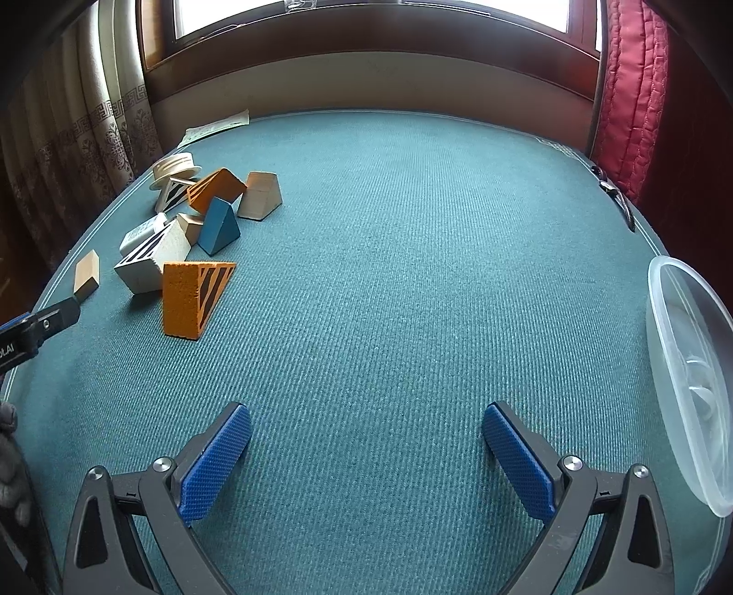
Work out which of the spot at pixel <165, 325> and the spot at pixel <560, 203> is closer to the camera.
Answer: That would be the spot at pixel <165, 325>.
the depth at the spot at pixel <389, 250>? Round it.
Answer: It's roughly 17 centimetres from the lens.
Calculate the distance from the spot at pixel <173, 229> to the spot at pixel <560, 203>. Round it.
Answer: Roughly 34 centimetres in a straight line.
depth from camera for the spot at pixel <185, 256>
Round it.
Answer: It's about 17 centimetres away.
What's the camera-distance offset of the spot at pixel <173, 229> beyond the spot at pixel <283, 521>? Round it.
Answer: Roughly 7 centimetres farther from the camera.
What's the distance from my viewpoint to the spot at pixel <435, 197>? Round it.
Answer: Estimated at 21 centimetres.
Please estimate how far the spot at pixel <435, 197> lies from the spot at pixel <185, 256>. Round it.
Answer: 20 centimetres
